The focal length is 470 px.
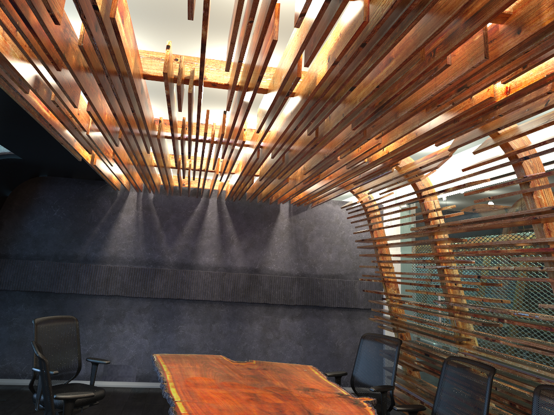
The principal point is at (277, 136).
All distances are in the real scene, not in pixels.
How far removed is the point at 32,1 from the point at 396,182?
4.05 m

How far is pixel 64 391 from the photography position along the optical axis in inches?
181

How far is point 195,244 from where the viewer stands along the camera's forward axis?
7821 millimetres

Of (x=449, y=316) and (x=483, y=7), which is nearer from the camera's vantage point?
(x=483, y=7)

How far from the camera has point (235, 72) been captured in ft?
8.86

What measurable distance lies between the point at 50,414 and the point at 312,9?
308cm

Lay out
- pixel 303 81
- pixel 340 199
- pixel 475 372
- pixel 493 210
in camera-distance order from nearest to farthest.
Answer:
1. pixel 303 81
2. pixel 475 372
3. pixel 493 210
4. pixel 340 199

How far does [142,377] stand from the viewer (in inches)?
283

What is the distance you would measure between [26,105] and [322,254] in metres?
5.73

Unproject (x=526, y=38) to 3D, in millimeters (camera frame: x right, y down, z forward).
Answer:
(1129, -446, 2150)

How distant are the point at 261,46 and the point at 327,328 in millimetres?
6631

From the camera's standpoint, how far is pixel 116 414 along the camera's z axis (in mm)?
5827

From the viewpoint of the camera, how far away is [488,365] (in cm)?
373

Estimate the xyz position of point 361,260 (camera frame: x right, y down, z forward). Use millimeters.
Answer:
(1462, 2163, 8245)

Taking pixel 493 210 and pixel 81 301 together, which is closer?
pixel 493 210

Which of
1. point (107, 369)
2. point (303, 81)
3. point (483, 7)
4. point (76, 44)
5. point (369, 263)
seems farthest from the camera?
point (369, 263)

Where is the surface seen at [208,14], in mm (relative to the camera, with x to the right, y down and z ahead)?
(-303, -538, 2099)

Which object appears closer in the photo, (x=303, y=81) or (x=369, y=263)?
(x=303, y=81)

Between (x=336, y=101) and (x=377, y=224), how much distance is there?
4.06 metres

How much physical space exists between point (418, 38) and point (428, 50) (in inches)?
9.0

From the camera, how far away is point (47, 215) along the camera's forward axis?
297 inches

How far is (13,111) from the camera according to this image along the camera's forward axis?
4151 millimetres

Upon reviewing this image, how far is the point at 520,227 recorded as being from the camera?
211 inches
